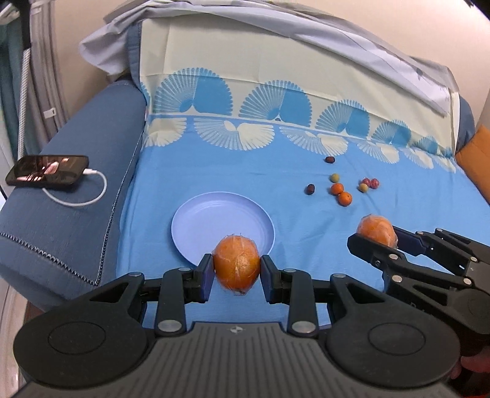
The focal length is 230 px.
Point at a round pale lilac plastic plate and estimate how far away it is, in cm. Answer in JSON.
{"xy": [208, 217], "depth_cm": 47.2}
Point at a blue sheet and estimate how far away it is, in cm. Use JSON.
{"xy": [416, 197], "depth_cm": 63.3}
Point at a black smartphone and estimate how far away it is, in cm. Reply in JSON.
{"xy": [53, 171], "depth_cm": 27.2}
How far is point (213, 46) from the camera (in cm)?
59.7
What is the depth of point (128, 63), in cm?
60.4
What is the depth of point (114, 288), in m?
0.080
